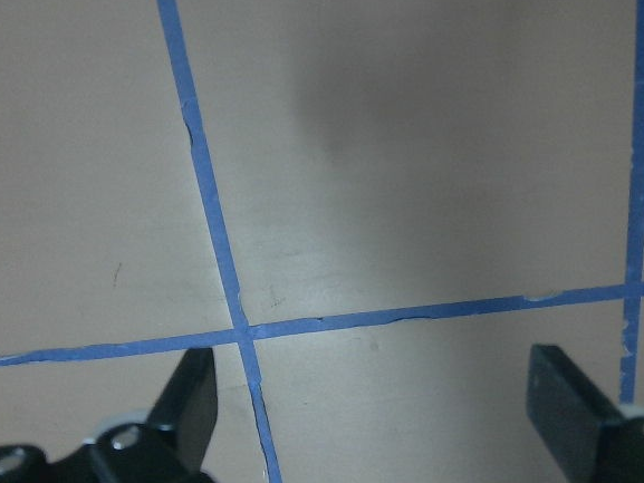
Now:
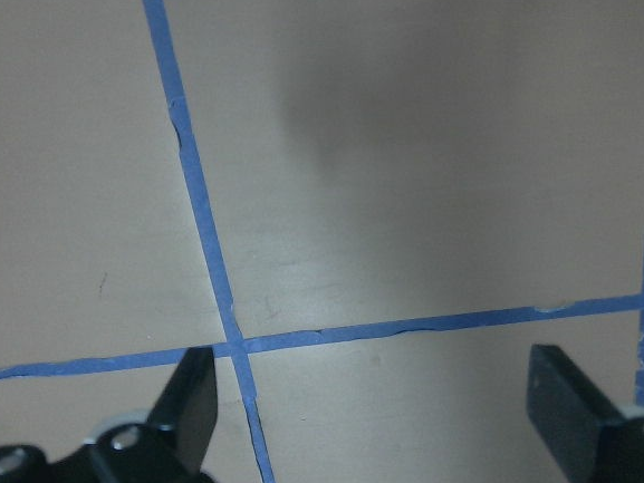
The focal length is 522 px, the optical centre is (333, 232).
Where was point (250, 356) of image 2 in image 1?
[255, 342]
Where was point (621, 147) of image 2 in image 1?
[603, 145]
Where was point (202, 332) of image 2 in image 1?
[211, 320]
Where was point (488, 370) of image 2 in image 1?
[480, 357]
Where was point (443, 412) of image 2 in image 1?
[438, 396]
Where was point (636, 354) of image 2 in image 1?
[621, 341]
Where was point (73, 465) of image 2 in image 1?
on the gripper
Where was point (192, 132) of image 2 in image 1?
[203, 130]
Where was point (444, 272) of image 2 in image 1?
[439, 263]
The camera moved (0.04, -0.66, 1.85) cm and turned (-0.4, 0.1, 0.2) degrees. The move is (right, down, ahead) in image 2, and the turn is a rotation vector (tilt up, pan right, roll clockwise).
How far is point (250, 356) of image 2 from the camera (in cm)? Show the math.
Match in image 1: (255, 342)
Lens distortion: small
Corrected for the turn = (255, 342) rotated by (0.4, -0.1, -0.2) degrees = (255, 339)
Shift in y = 339 - 356 = -17 px
Pixels from centre = 339 - 232 = 107 px
Depth = (focal length × move down - pixels from centre × move ahead) / shift = (522 × (-0.66) - 107 × 1.85) / (-17) = (-344.52 - 197.95) / (-17) = -542.47 / (-17) = 31.9 cm
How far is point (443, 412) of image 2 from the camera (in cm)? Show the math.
Match in image 1: (438, 396)
Lens distortion: small
Corrected for the turn = (438, 396) rotated by (0.4, -0.1, -0.2) degrees = (437, 392)
Shift in y = 392 - 412 = -20 px
Pixels from centre = 392 - 232 = 160 px
Depth = (focal length × move down - pixels from centre × move ahead) / shift = (522 × (-0.66) - 160 × 1.85) / (-20) = (-344.52 - 296) / (-20) = -640.52 / (-20) = 32.0 cm
